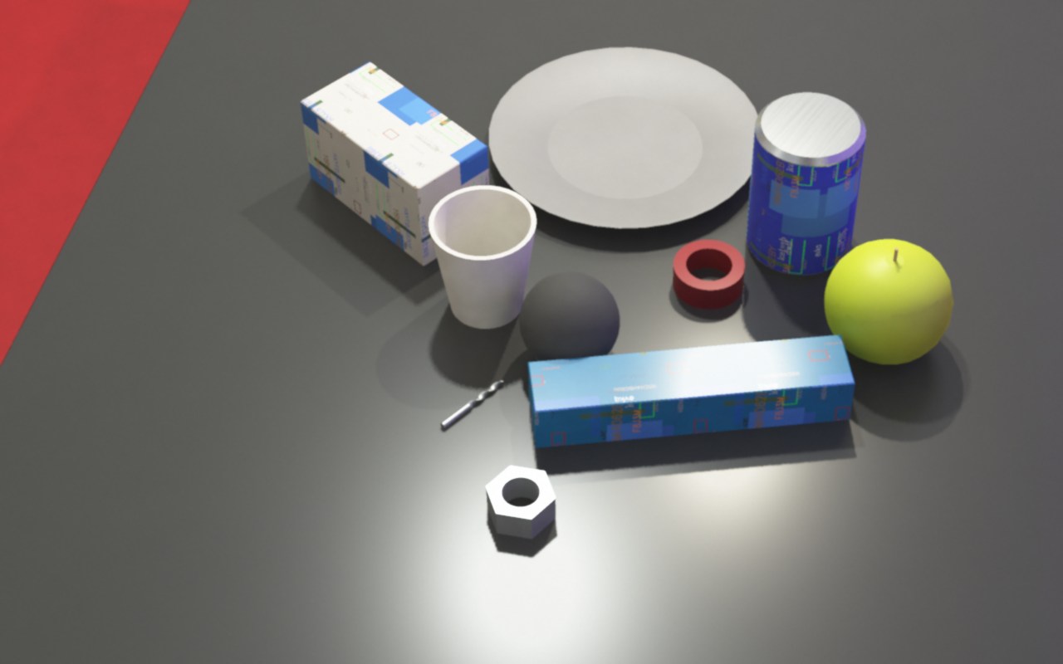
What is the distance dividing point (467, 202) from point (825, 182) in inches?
9.45

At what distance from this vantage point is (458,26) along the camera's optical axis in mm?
1599

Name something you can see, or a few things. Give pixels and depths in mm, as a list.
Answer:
- can [805,183]: 1332 mm
- cup [483,234]: 1379 mm

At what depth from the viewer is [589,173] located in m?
1.472

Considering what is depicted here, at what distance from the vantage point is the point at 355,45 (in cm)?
158.6

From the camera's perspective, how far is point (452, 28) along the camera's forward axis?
1598mm

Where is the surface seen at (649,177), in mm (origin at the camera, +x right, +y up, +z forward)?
(86, 113, 1467)

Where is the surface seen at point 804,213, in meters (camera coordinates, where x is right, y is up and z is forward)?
(0.184, 0.080, 1.352)

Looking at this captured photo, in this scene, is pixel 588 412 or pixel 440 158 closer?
pixel 588 412

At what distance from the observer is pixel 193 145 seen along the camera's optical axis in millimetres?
1508

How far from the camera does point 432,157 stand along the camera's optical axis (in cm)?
138.2

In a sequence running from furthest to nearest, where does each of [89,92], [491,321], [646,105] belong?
[89,92], [646,105], [491,321]

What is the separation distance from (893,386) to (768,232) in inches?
5.47

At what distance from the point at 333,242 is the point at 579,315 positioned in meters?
0.226

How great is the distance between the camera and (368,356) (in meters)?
1.356

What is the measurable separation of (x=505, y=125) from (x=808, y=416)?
0.346 meters

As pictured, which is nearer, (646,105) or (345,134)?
(345,134)

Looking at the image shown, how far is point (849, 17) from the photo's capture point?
1.597 m
